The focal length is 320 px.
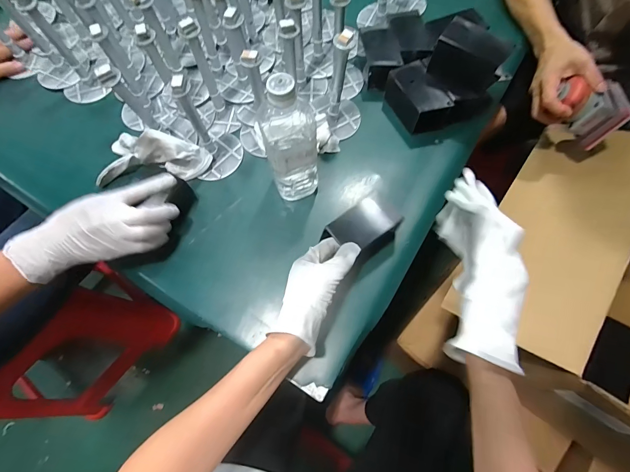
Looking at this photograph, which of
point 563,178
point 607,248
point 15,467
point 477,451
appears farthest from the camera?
point 15,467

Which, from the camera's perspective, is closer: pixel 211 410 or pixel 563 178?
pixel 211 410

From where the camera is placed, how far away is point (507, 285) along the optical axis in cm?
30.1

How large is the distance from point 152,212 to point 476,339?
40.4 centimetres

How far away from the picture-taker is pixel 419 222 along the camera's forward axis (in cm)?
48.9

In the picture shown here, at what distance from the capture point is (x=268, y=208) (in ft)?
1.633

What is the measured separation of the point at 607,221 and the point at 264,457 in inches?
25.42

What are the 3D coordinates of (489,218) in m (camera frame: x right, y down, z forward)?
(0.167, -0.017, 0.309)

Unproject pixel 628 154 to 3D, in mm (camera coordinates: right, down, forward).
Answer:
(555, -145, 570)

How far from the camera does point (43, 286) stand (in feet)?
1.985

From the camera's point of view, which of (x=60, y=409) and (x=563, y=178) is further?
(x=60, y=409)

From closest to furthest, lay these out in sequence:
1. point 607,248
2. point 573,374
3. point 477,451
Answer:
1. point 477,451
2. point 573,374
3. point 607,248

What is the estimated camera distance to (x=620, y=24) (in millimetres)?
579

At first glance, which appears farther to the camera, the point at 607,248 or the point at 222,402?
the point at 607,248

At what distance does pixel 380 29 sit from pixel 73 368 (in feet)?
4.459

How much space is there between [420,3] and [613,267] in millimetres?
597

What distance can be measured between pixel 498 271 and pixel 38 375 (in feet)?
4.422

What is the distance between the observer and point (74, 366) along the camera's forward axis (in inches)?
43.41

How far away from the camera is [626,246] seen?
489mm

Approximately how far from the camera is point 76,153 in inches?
22.59

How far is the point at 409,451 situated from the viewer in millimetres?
599

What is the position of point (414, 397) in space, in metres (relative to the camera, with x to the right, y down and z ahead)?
(0.202, 0.330, 0.659)

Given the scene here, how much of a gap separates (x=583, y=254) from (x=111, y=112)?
834 mm
